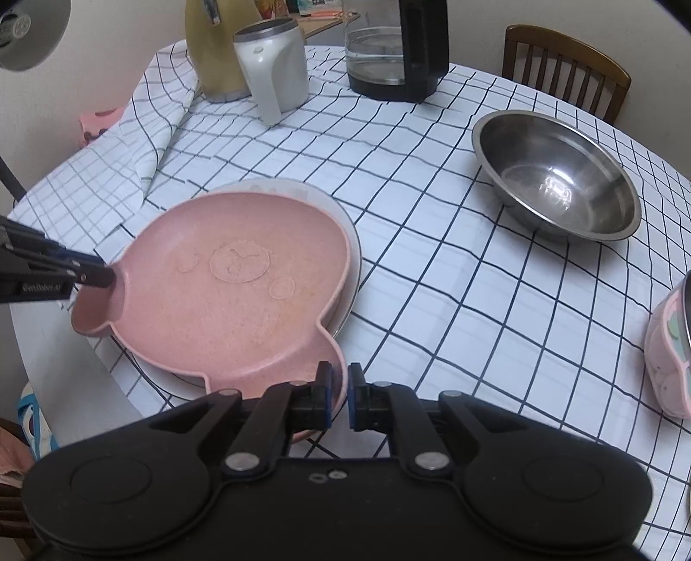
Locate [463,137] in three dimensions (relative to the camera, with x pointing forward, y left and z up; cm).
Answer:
(33.1, -14.8, 18.6)

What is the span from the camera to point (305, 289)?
7.69 inches

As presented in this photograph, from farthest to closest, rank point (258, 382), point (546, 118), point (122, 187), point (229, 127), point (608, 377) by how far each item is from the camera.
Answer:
point (229, 127) > point (122, 187) > point (546, 118) > point (608, 377) > point (258, 382)

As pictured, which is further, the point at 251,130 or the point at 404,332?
the point at 251,130

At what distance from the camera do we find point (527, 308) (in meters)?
0.22

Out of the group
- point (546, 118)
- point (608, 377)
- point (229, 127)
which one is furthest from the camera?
point (229, 127)

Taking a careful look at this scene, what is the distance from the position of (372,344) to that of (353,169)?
19.0cm

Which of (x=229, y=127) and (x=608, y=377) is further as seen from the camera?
(x=229, y=127)

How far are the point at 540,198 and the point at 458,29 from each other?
0.98 meters

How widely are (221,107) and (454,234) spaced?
0.43m

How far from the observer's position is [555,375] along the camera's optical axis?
195 mm

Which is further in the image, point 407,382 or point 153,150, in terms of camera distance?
point 153,150

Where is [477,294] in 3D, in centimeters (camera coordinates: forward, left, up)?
(23.5, -10.7, 0.0)

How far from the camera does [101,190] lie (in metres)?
0.35

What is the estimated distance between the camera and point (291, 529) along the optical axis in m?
0.04

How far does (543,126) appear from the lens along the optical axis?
0.892 feet

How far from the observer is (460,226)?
0.879 feet

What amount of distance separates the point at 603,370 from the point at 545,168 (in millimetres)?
230

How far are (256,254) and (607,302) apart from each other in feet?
0.98

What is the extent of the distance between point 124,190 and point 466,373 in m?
0.44

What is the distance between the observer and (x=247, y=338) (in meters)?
0.19

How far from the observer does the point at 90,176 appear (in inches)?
14.18

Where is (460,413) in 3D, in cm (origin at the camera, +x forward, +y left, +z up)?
(7.7, -3.2, -3.1)
